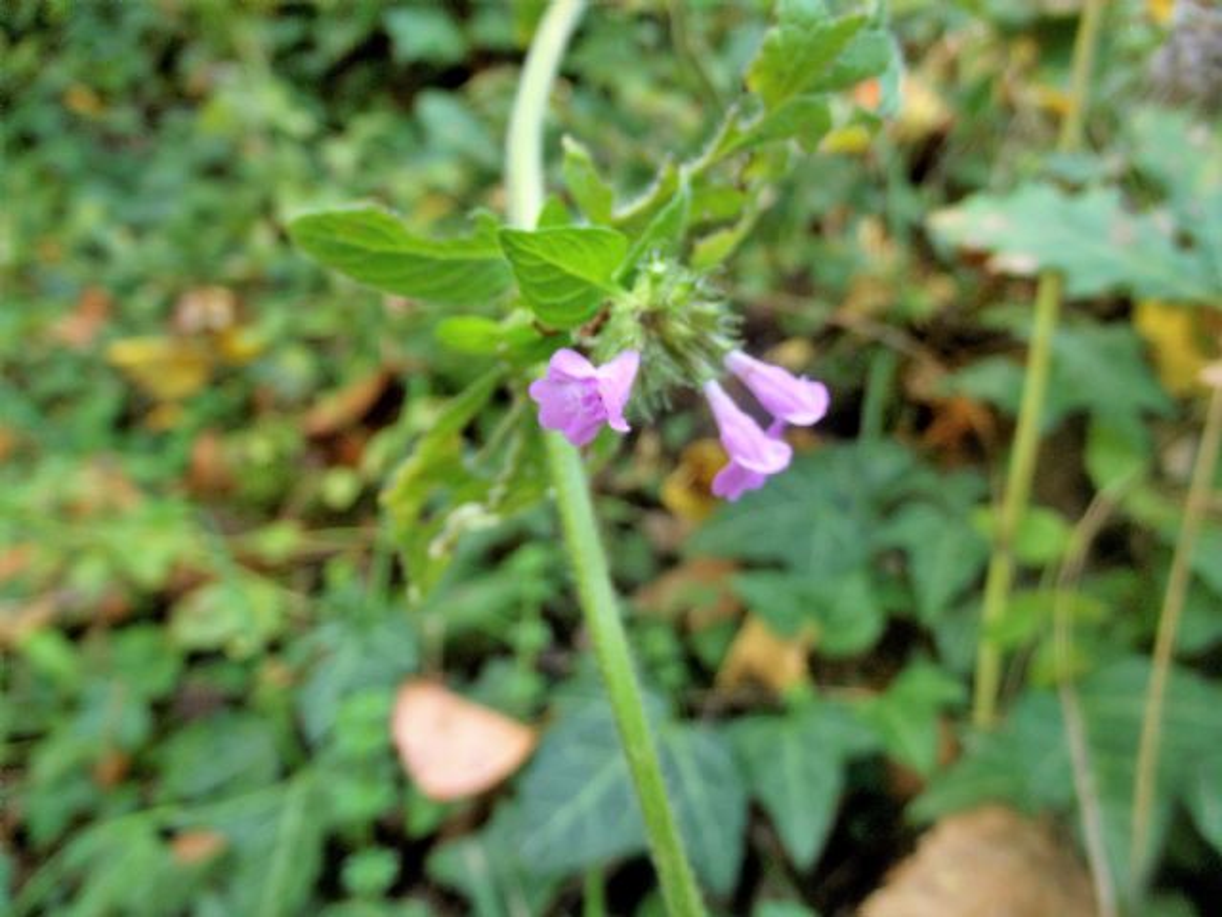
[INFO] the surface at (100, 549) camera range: 0.384 meters.
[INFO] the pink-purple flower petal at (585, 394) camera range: 0.185 meters.
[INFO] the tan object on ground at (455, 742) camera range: 0.324 meters.
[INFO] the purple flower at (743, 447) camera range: 0.204 meters.
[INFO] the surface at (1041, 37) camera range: 0.374 meters.
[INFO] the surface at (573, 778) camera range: 0.310 meters.
